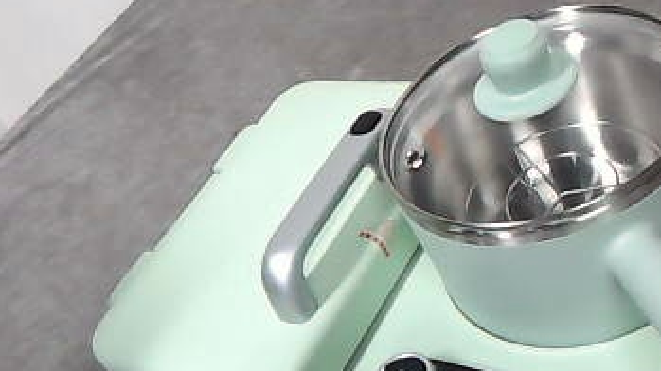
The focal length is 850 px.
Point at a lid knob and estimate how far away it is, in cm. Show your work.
Position in the image: (527, 76)
Opposite edges: (483, 113), (549, 39)
Size in pixels = √((549 − 483)² + (113 − 39)²) = 99 px
Actual size ≈ 4.3 cm
Distance = focal length × actual size / size in pixels = 850 × 4.3 / 99 = 36.9 cm
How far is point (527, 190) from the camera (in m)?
0.399
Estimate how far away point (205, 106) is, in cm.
83.4
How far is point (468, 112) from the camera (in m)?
0.414
